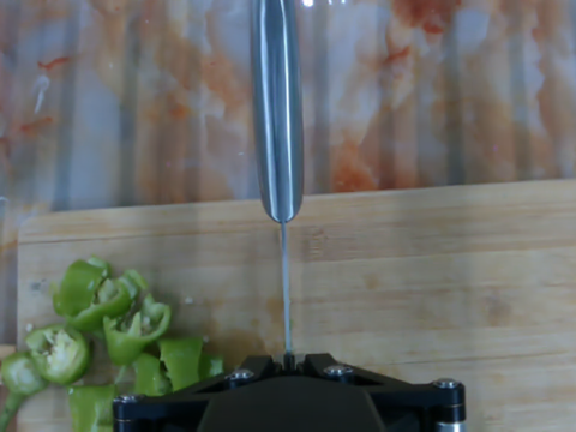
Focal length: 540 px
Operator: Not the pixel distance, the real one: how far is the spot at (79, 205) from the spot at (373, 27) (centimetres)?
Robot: 21.5 centimetres.
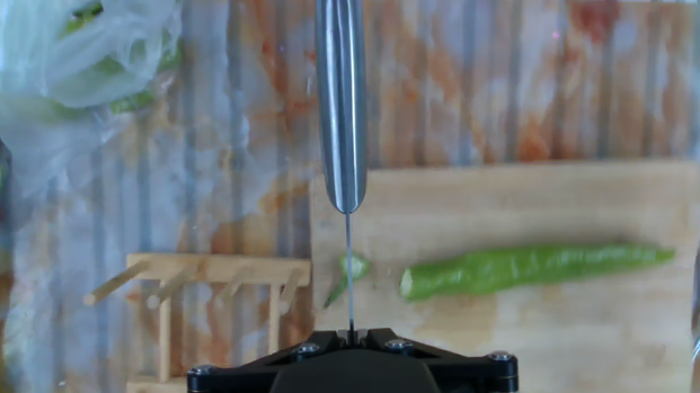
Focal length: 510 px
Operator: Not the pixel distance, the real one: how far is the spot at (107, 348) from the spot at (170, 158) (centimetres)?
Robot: 18.4 centimetres.
